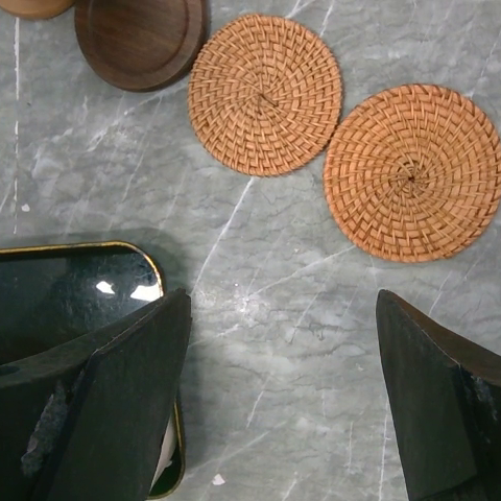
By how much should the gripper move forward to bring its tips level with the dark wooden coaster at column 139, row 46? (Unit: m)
0.186 m

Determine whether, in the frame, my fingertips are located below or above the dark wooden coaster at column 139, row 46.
below

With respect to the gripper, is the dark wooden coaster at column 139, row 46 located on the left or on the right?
left

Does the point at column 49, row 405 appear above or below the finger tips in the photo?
below

